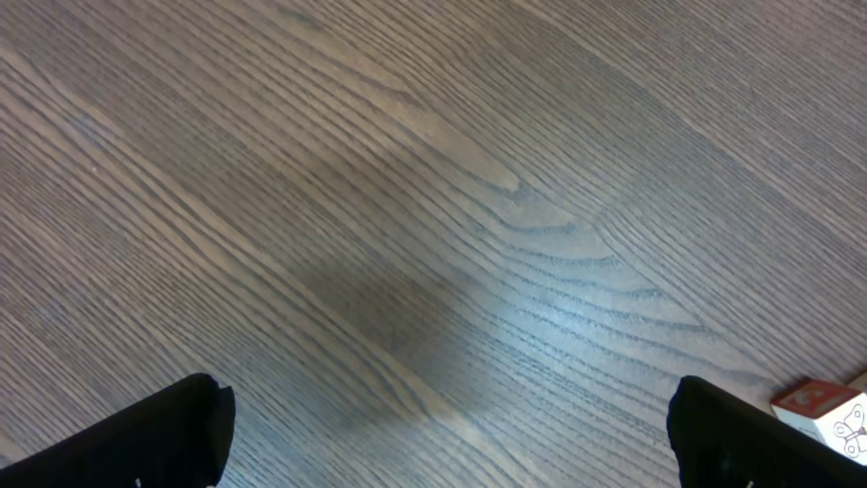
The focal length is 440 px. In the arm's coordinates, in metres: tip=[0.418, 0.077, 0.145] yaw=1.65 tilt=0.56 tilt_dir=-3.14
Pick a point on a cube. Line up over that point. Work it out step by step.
Cube: pixel (820, 407)
Spot straight below the gripper: (420, 332)
Error right in the picture ≈ 0.206 m
Error up in the picture ≈ -0.035 m
Picture right, in the arm's axes = (cos(yaw), sin(yaw)) = (cos(1.65), sin(1.65)) = (-0.079, 0.997)
Picture up, in the arm's axes = (-sin(yaw), cos(yaw)) = (-0.997, -0.079)
Move = error right * picture right + error up * picture up = 0.206 * (-0.079, 0.997) + (-0.035) * (-0.997, -0.079) = (0.019, 0.208) m
Target = tip + move = (0.418, 0.077) + (0.019, 0.208) = (0.437, 0.285) m
Length of the move = sqrt(0.019^2 + 0.208^2) = 0.209 m
Already lined up (within 0.02 m)? 0.209 >= 0.02, so no
